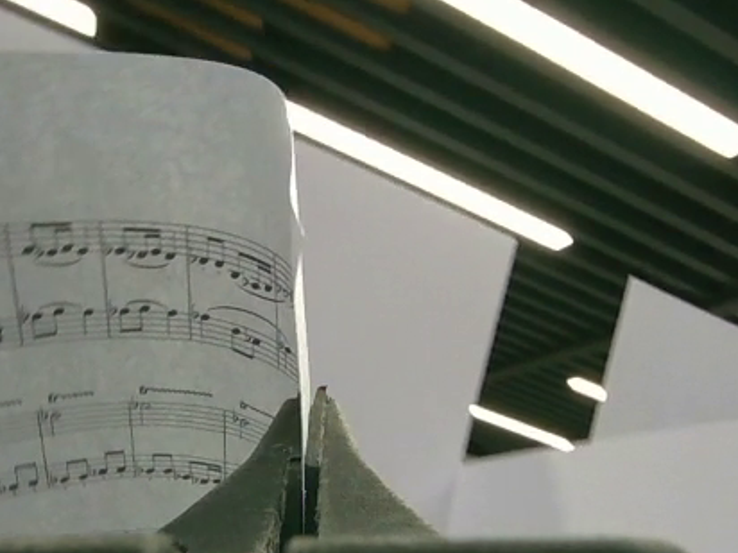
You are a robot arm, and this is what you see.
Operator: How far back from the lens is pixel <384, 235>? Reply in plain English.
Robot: It's about 802 mm away.
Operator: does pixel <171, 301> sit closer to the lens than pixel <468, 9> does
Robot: yep
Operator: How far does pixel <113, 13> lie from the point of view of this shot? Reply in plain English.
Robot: Roughly 2252 mm from the viewpoint.
